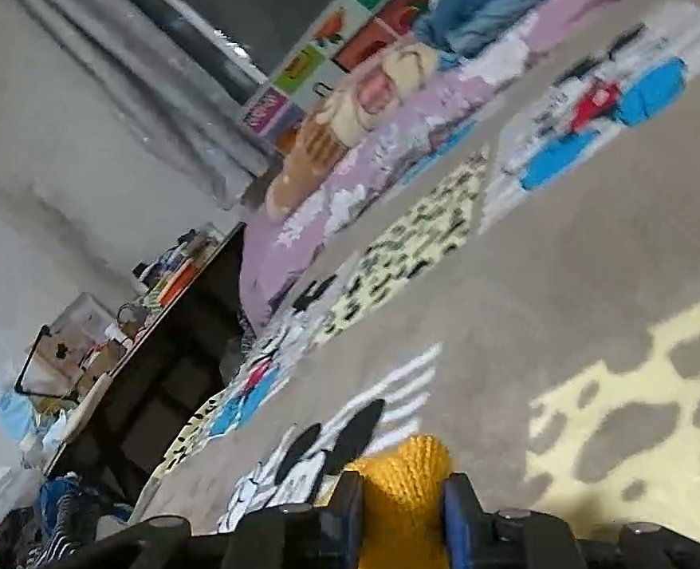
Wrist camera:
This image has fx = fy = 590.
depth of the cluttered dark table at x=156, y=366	2.25 m
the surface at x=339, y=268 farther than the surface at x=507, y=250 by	0.60 m
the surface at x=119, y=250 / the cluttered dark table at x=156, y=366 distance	0.51 m
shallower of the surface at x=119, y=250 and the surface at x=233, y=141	the surface at x=233, y=141
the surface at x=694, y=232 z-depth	0.25 m
